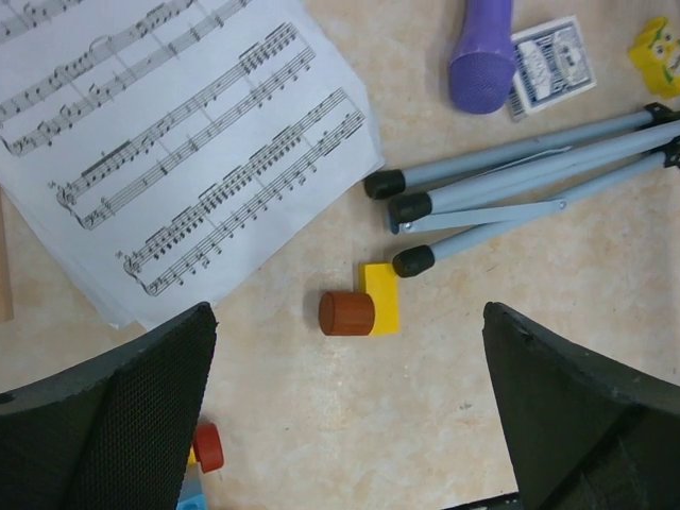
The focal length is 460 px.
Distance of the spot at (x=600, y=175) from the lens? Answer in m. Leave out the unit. 0.394
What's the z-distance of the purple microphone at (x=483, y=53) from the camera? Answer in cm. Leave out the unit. 32.1
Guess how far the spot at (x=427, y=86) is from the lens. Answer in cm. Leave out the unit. 35.4
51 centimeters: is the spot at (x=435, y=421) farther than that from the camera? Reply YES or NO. NO
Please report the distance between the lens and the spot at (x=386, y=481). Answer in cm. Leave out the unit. 33.5
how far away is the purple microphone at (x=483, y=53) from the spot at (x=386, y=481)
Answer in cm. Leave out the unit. 31.7
